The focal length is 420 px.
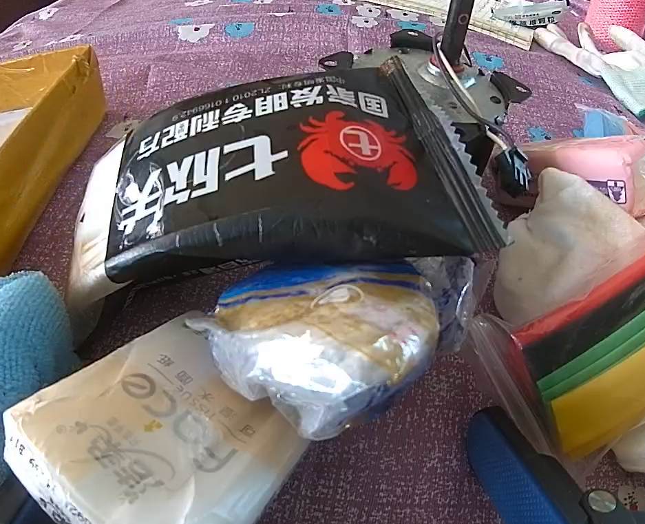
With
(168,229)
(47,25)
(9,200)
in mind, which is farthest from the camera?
(47,25)

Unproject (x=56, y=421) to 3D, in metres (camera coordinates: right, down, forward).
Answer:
(-0.046, 0.027, 0.059)

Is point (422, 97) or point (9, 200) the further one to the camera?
point (9, 200)

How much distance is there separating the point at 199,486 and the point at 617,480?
12.7 cm

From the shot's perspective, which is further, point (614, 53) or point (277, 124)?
point (614, 53)

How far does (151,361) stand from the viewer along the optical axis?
0.249 ft

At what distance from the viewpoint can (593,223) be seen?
0.114m

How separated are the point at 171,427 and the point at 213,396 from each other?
0.011 metres

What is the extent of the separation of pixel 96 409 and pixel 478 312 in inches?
4.77

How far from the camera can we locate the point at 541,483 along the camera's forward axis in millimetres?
73

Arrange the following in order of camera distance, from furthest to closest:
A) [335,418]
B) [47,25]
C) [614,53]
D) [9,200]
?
[47,25], [614,53], [9,200], [335,418]

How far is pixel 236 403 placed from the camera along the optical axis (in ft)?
0.250

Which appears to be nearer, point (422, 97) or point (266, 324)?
point (266, 324)

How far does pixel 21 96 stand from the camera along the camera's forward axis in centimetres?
19.1

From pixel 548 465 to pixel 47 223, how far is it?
0.195 metres

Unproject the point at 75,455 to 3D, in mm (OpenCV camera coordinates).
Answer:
(-41, 32, 56)

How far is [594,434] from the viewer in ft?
0.303

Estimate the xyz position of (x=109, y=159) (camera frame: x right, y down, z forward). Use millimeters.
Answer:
(-64, -32, 114)

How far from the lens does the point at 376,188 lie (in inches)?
3.41

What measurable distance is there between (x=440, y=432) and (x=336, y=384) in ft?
0.213

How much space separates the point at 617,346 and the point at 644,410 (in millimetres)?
21

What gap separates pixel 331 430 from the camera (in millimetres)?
65

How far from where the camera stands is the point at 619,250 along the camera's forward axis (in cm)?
10.9
